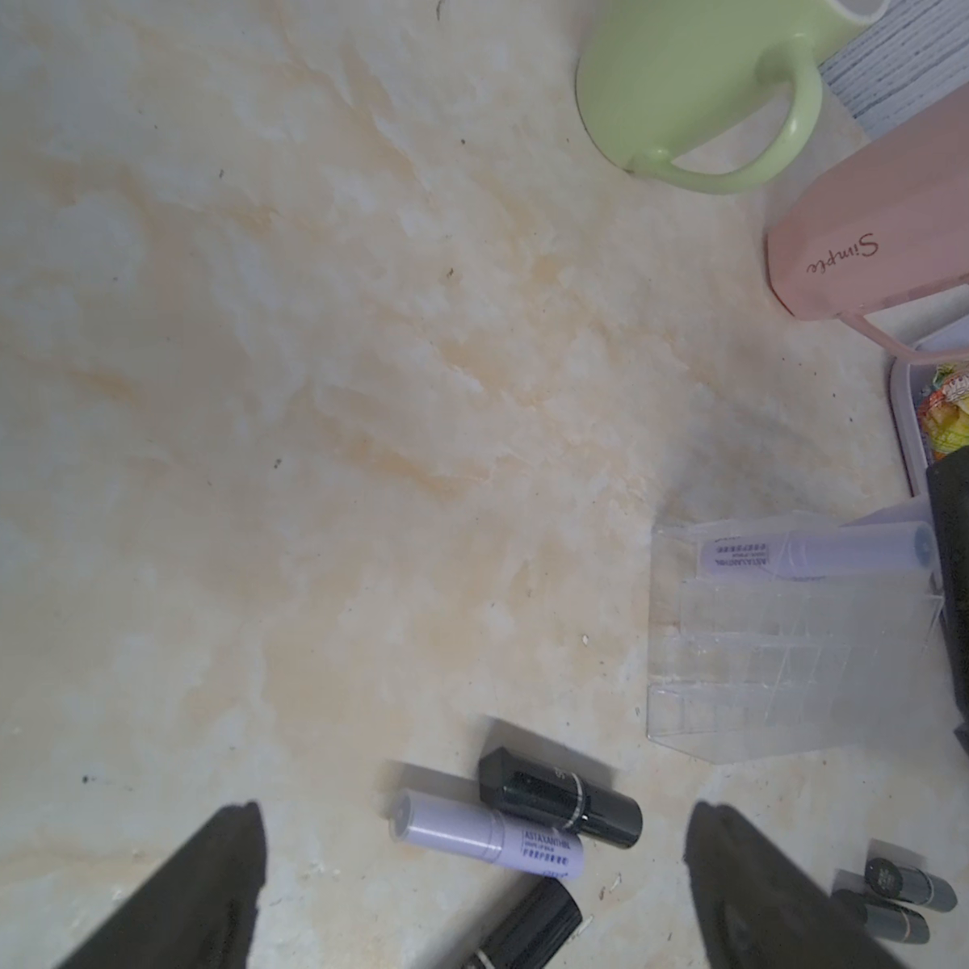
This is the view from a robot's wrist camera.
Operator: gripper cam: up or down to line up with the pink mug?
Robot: Shift up.
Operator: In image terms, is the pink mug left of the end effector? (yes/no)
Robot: No
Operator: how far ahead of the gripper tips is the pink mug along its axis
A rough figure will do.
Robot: That'd be 8 in.
